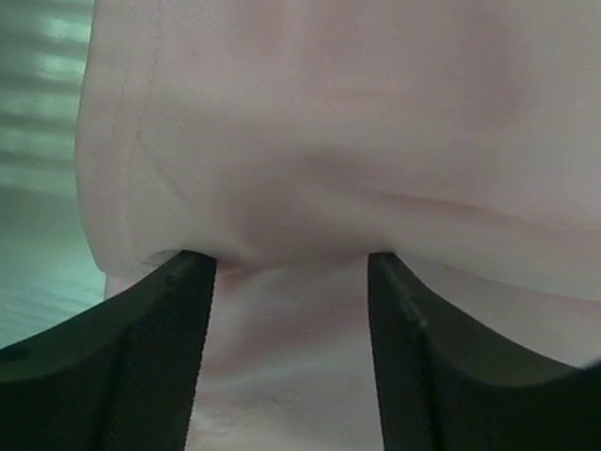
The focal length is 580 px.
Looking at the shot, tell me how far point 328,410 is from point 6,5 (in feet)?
0.474

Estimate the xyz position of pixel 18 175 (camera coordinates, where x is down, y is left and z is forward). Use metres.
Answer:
(-0.014, 0.079, 0.162)

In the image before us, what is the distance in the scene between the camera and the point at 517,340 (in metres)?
0.165

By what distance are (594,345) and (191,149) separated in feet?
0.410

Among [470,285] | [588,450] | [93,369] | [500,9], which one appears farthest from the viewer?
[470,285]

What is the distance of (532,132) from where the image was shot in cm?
14.8

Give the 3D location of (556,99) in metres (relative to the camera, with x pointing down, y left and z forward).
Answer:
(-0.033, -0.066, 0.146)

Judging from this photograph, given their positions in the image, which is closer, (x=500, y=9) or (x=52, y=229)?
(x=500, y=9)

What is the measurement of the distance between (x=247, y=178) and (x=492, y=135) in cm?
6.5

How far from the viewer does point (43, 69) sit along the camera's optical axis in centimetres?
15.4

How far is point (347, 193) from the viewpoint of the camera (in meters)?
0.149

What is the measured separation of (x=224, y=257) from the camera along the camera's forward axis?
15.8 cm

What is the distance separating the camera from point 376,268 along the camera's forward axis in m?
0.126

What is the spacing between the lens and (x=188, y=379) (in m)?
0.124

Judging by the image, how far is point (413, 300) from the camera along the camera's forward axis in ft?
0.334

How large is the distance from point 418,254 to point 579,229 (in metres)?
0.043

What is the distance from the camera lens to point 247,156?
14.5 cm

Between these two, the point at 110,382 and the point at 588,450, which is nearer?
the point at 588,450

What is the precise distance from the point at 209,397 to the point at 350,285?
0.180ft

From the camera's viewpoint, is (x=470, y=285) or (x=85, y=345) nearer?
(x=85, y=345)

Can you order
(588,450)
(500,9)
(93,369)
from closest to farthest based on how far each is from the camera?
(588,450) < (93,369) < (500,9)

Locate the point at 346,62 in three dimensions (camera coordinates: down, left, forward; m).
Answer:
(-0.041, -0.012, 0.144)

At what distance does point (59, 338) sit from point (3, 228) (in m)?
0.097
